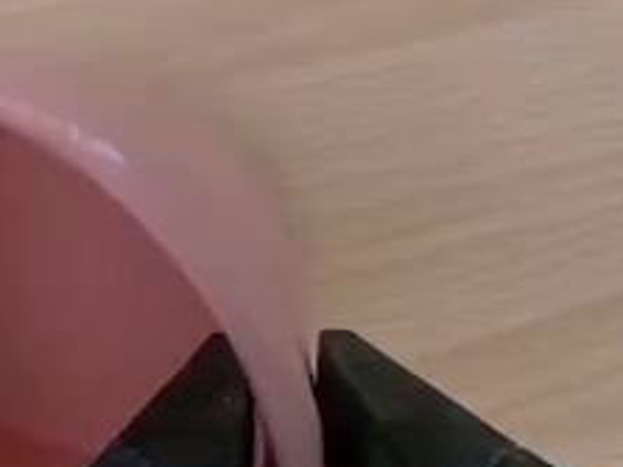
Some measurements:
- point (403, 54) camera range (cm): 16
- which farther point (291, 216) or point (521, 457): point (291, 216)
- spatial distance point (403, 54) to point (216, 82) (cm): 3
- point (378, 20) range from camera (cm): 16
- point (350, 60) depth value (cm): 16
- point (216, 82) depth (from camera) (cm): 16
